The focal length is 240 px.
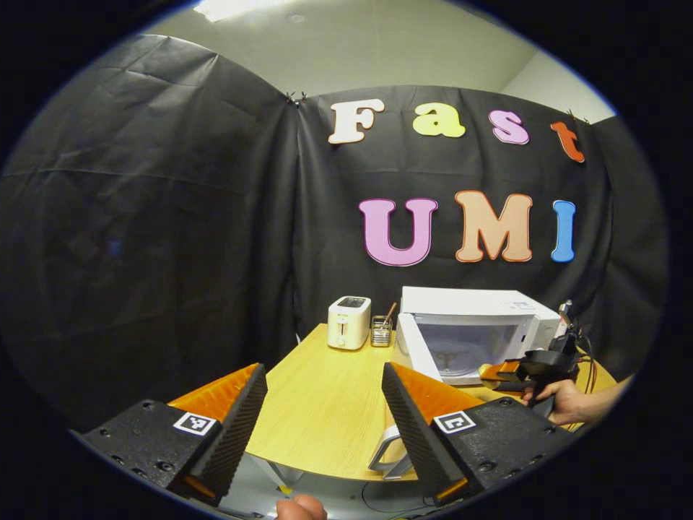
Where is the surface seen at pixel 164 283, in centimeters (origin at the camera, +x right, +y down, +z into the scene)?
(-42.7, 6.2, 42.1)

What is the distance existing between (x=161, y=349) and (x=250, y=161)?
740 millimetres

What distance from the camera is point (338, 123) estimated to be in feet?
2.997

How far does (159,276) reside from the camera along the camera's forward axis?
0.407m

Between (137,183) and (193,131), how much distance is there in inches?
10.33

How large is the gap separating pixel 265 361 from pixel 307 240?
0.572 metres

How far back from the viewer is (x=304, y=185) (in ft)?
3.029

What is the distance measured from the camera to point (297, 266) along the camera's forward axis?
94.5 cm

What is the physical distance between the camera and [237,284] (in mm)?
661

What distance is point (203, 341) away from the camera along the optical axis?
51.2 centimetres

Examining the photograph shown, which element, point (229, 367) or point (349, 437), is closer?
point (349, 437)

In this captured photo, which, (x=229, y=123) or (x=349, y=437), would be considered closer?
(x=349, y=437)

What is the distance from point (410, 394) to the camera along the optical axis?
97mm

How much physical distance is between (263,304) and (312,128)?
0.927m

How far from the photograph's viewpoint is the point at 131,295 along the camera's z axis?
0.328 meters

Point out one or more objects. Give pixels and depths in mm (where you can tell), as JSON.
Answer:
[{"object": "wooden table", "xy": [325, 404], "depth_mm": 407}, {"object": "small glass holder", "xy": [381, 330]}, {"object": "white toaster", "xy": [349, 322], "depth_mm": 642}, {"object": "white microwave oven", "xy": [476, 328]}]

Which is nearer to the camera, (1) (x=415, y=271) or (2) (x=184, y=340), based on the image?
(2) (x=184, y=340)

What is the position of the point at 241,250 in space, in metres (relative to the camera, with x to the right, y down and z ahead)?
(-0.333, -0.034, 0.682)
